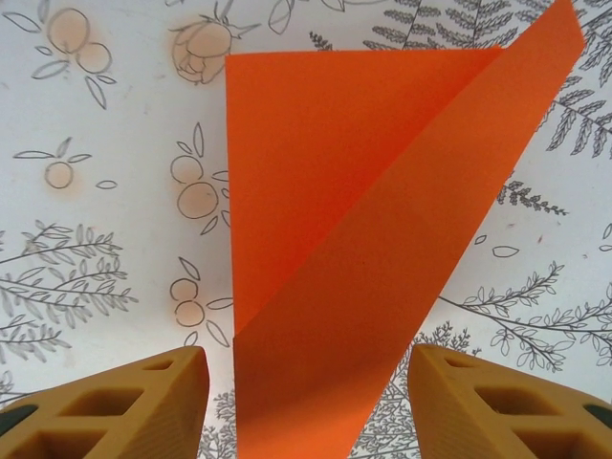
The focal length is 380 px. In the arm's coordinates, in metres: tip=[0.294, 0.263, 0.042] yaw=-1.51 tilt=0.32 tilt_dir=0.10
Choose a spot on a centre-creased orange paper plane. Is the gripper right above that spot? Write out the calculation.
Centre-creased orange paper plane: at (373, 158)
Spot straight below the gripper: (310, 320)
Error right in the image ≈ 0.017 m
Error up in the image ≈ 0.052 m
Image right, in the arm's axes = (cos(yaw), sin(yaw)) = (cos(-1.51), sin(-1.51)) = (0.061, -0.998)
Image up, in the arm's axes = (-sin(yaw), cos(yaw)) = (0.998, 0.061)
Move = error right * image right + error up * image up = 0.017 * (0.061, -0.998) + 0.052 * (0.998, 0.061) = (0.053, -0.014) m
Target = tip + move = (0.294, 0.263) + (0.053, -0.014) = (0.347, 0.249) m
Distance to move = sqrt(0.053^2 + (-0.014)^2) = 0.055 m
Lined up (within 0.02 m)? 0.055 >= 0.02, so no
